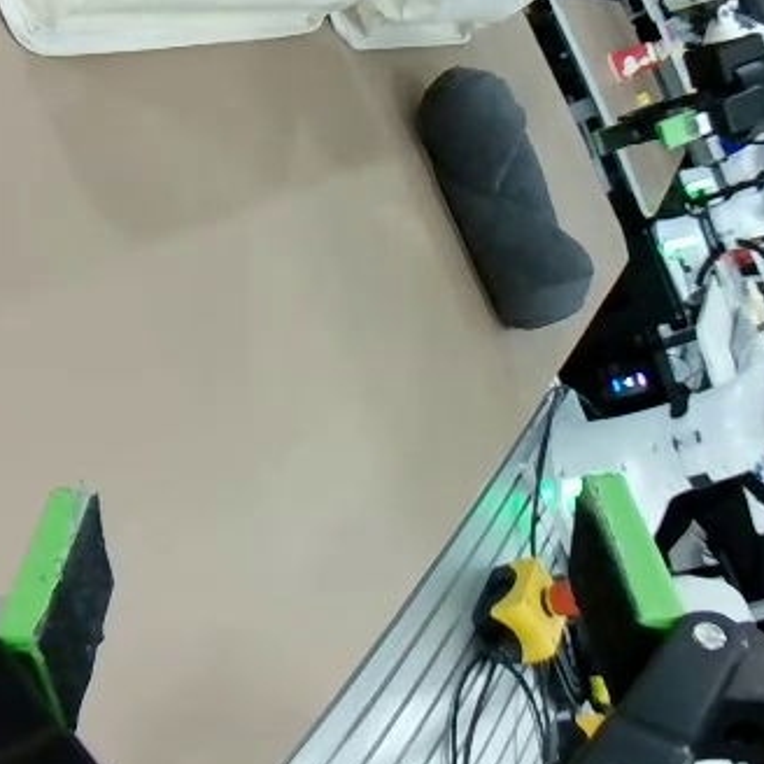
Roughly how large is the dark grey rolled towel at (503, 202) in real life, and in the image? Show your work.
Real span ≈ 21.0 cm
Opposite edges: (445, 73), (557, 321)
Span in the image = √((557 − 445)² + (321 − 73)²) = 272 px
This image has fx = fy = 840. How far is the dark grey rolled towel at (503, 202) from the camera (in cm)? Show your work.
Distance from the camera = focal length × real span ÷ span in the image = 840 × 21.0 ÷ 272 = 64.9 cm
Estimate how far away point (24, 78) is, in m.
0.34
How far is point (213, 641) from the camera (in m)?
0.32
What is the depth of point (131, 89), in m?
0.40
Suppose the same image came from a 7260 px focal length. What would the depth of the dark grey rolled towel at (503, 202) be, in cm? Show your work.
Distance from the camera = focal length × real span ÷ span in the image = 7260 × 21.0 ÷ 272 = 560.5 cm
